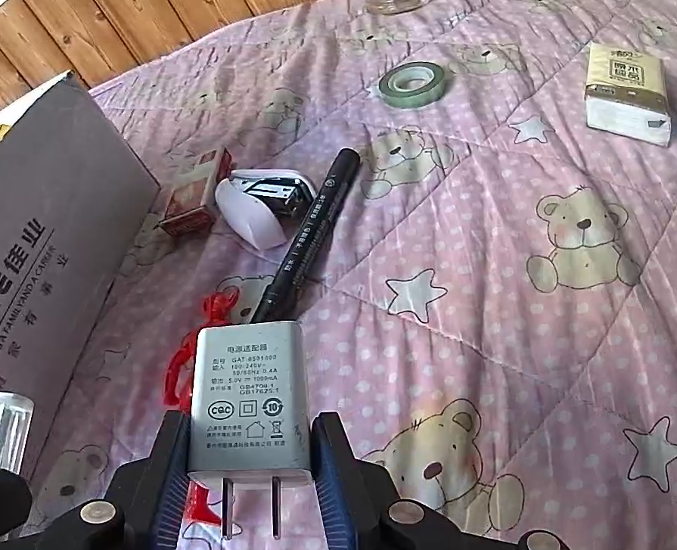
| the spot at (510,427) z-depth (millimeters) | 162 |
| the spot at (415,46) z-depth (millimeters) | 360 |
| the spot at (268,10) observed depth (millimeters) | 543 |
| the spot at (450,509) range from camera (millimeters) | 149 |
